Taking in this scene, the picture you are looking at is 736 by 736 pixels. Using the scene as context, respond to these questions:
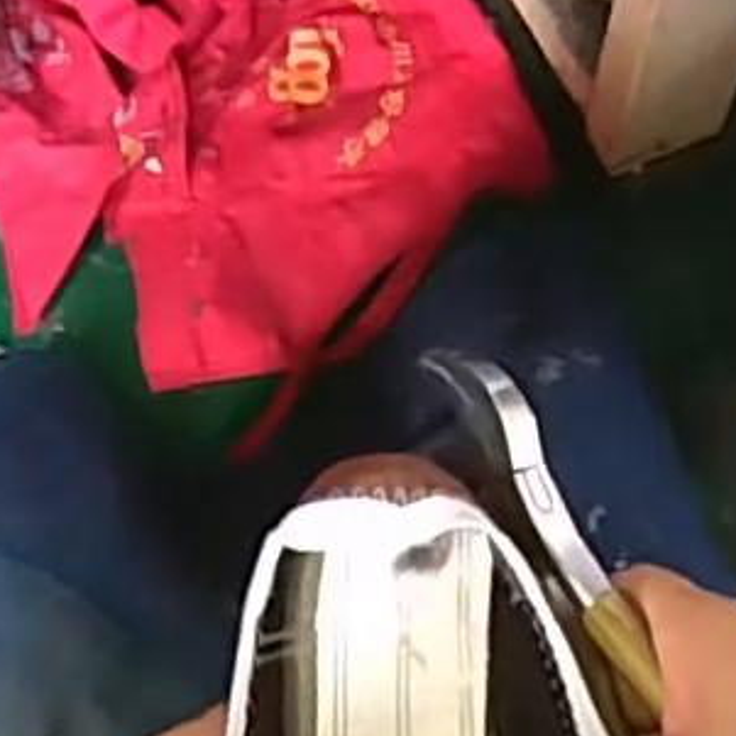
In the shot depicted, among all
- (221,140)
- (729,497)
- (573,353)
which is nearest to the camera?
(573,353)

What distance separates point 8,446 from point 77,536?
48 millimetres

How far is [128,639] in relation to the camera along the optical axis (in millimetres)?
523

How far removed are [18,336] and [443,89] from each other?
363 mm

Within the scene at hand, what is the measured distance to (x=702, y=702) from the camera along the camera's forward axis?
38.2 cm

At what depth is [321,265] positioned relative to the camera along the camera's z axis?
1054mm

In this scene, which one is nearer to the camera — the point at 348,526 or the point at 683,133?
the point at 348,526

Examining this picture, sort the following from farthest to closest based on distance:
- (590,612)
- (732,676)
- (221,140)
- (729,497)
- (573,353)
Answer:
(221,140) → (729,497) → (573,353) → (590,612) → (732,676)

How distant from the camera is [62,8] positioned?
1089 mm

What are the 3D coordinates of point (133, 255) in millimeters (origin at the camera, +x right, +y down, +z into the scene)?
(-170, -82, 1056)

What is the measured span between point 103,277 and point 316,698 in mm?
674

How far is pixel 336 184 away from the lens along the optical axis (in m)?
1.075

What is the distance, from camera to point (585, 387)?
55.6 cm

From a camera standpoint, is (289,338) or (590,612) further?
(289,338)

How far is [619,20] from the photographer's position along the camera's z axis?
915mm

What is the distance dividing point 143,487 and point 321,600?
630mm

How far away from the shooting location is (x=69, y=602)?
0.505 meters

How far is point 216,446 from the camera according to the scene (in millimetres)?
1043

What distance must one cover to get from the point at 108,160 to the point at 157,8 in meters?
0.125

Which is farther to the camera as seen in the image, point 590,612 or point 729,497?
point 729,497

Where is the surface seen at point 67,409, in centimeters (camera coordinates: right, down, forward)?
(-11.6, 1.6, 57.0)

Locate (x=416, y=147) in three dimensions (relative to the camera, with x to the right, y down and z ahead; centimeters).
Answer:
(3.6, -16.4, 108.1)

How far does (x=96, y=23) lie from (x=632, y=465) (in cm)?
67.2
